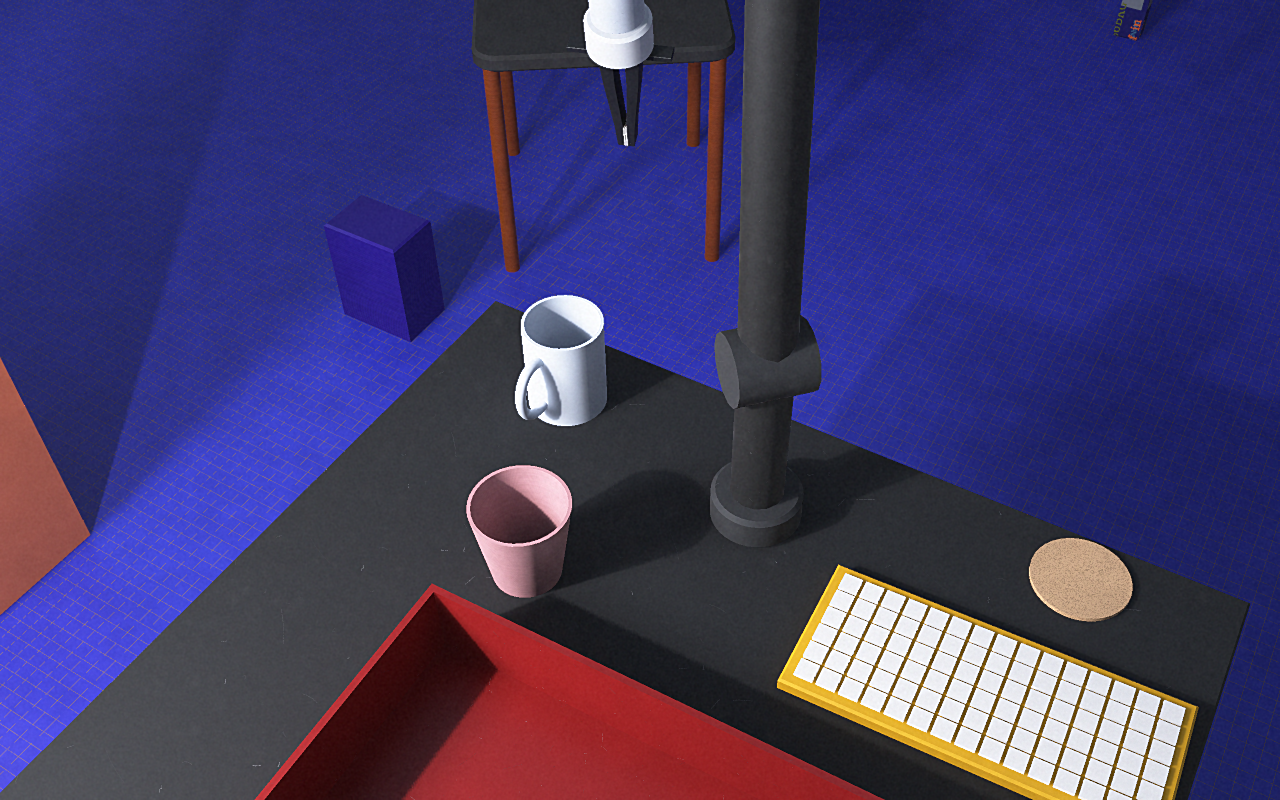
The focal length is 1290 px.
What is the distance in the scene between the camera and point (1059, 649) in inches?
41.77

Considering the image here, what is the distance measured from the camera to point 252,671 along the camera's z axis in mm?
1057

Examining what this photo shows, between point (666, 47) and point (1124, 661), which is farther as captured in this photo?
point (666, 47)

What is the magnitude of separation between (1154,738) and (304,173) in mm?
2136

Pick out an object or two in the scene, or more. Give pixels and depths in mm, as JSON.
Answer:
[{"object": "keyboard", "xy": [986, 697], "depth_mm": 1011}, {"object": "cup", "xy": [520, 519], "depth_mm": 1126}]

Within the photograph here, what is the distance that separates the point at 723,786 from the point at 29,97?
8.467ft

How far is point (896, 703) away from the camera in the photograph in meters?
1.009

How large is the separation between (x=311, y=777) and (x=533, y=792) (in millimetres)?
164

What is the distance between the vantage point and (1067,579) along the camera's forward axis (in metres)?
1.105

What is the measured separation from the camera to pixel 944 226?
2.522m

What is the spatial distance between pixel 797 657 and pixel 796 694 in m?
0.030

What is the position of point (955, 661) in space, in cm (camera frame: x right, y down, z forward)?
(25.3, 21.0, 103.5)

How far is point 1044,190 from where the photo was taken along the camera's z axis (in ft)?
8.526

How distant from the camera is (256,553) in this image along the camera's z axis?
1.142 meters

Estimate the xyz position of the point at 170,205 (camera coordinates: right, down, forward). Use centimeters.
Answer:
(-94.7, -39.2, 260.5)

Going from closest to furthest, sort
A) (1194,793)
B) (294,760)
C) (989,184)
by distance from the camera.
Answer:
(294,760), (1194,793), (989,184)

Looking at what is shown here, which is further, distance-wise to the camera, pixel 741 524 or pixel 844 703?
pixel 741 524

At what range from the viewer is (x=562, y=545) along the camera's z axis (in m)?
1.074
